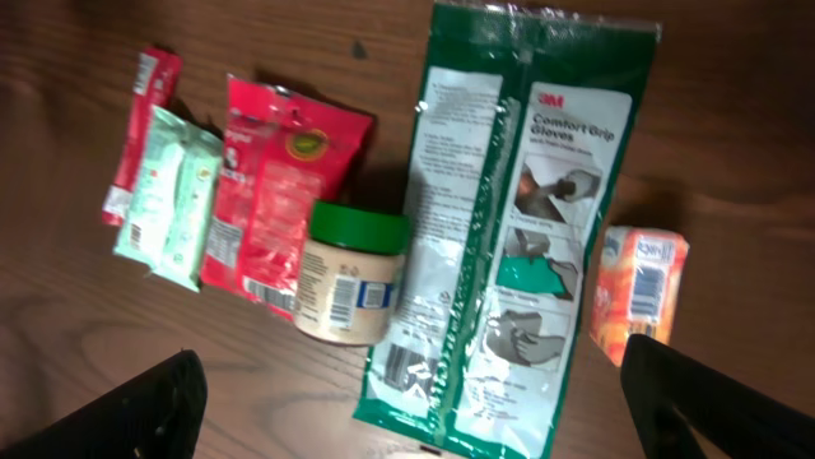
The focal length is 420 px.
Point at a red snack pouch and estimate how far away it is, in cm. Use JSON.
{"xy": [159, 64], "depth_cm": 34.0}
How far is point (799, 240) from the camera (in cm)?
24.1
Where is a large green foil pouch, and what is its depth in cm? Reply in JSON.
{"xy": [536, 74], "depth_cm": 26.4}
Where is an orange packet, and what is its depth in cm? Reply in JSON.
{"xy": [643, 253], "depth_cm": 21.4}
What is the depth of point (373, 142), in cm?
30.5
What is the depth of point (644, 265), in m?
0.214
